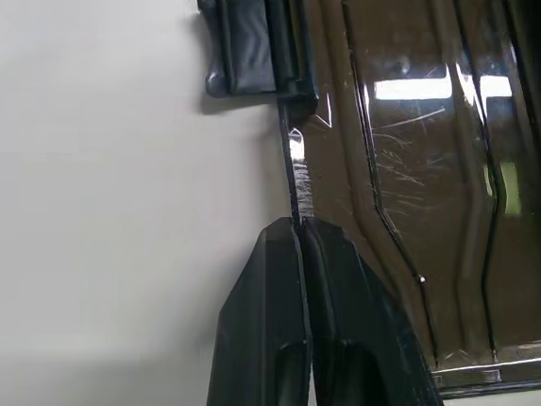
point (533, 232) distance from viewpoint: 10.8 centimeters
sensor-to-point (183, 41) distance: 11.4 centimeters
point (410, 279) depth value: 10.3 centimeters
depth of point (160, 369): 9.7 centimeters
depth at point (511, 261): 10.6 centimeters
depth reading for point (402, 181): 10.7 centimeters
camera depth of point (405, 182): 10.7 centimeters
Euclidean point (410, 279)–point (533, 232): 4.0 centimeters
